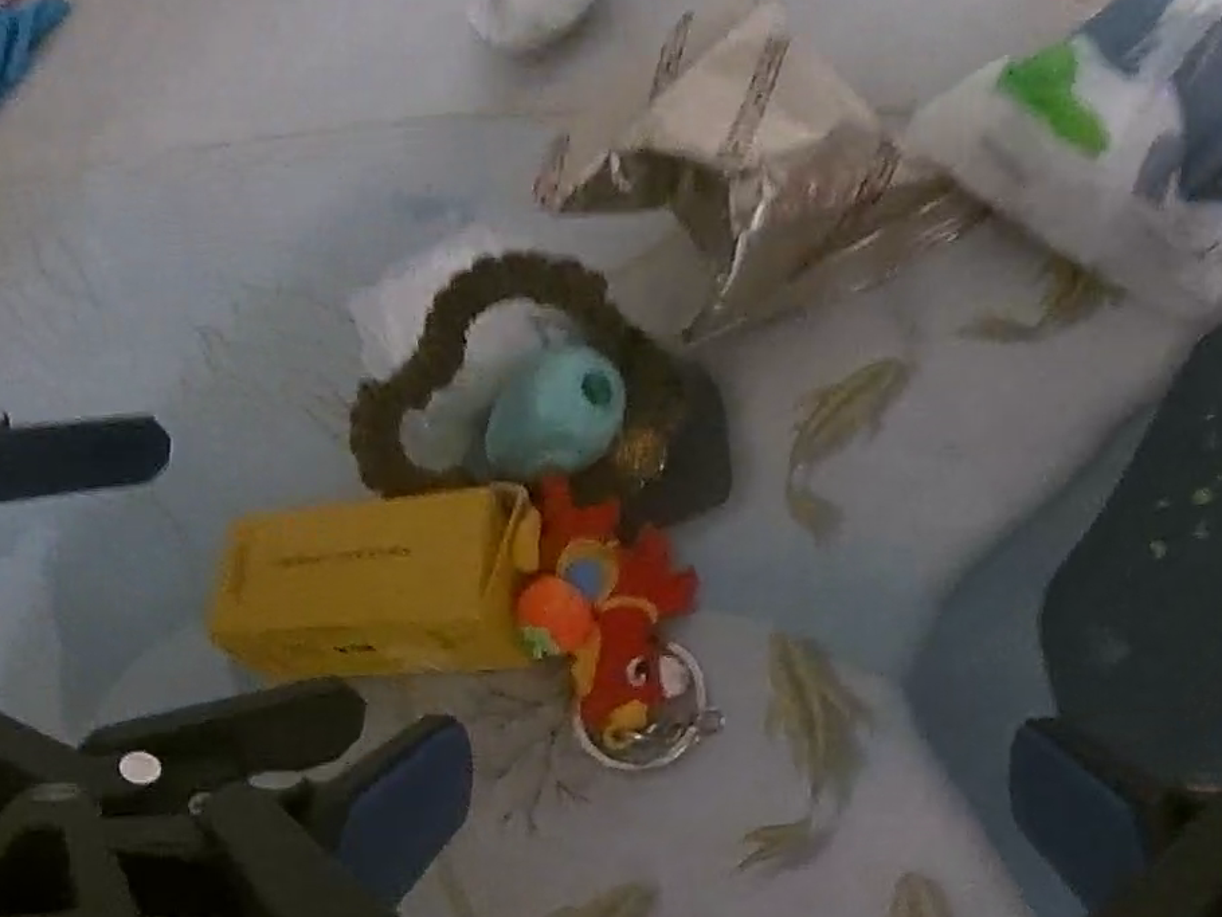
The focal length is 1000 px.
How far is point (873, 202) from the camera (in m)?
0.227
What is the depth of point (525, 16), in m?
0.302
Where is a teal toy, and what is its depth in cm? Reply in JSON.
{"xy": [563, 410], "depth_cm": 21.1}
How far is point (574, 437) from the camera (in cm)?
21.1
